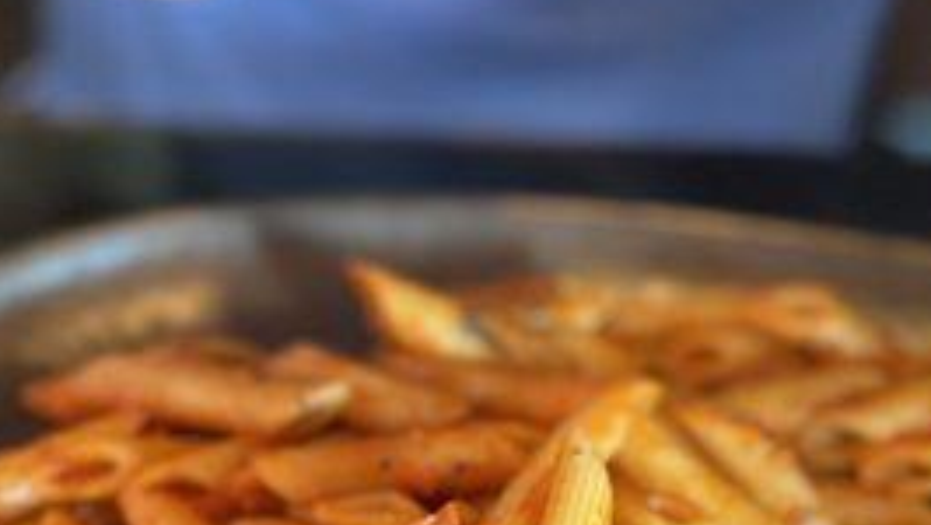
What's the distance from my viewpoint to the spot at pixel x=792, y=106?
The depth is 690 mm.

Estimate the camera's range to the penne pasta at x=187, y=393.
Its depth is about 511 mm.

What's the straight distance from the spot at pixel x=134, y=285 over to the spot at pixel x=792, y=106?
That's roughly 180 mm.

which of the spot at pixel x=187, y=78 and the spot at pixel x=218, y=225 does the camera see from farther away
The spot at pixel x=187, y=78, by depth.

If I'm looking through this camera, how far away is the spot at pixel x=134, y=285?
565 mm.

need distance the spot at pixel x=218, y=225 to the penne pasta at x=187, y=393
Somewhere around 71 mm.

